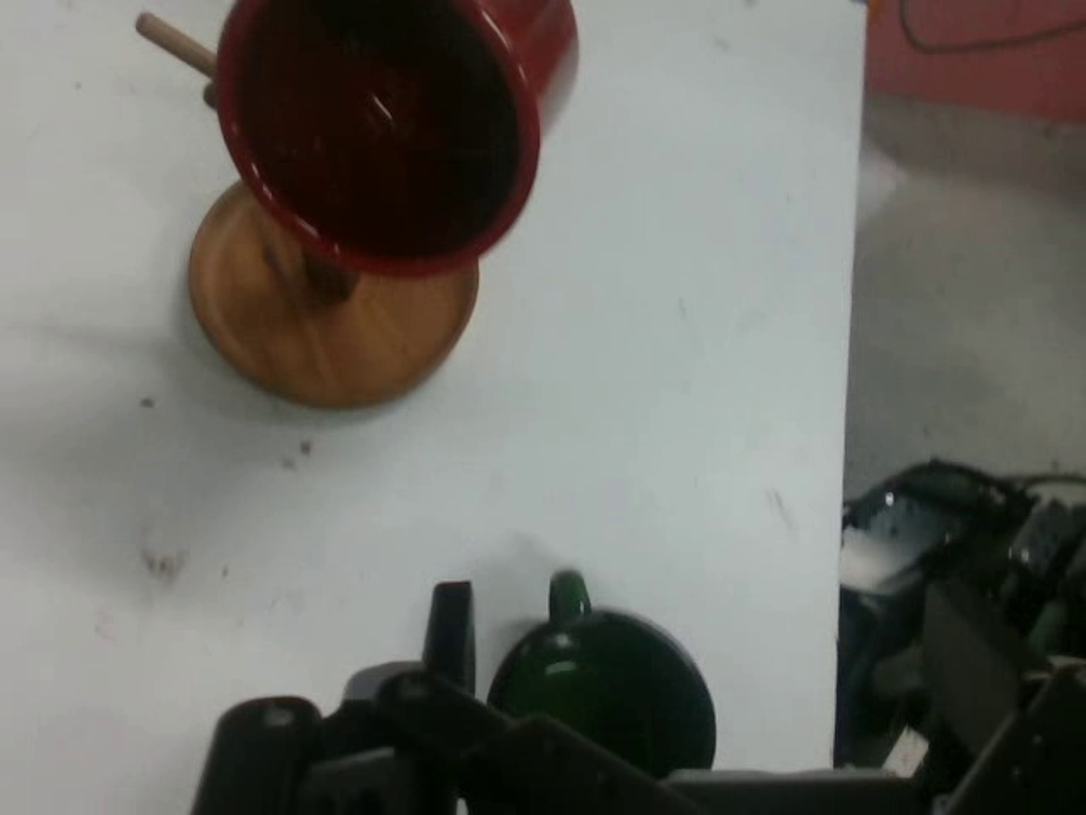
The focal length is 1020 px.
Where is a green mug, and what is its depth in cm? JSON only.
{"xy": [608, 683], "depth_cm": 47.5}
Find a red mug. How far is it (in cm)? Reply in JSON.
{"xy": [380, 128], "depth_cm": 36.7}
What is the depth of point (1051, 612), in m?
0.775
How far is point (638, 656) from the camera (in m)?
0.438
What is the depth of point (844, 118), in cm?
62.9
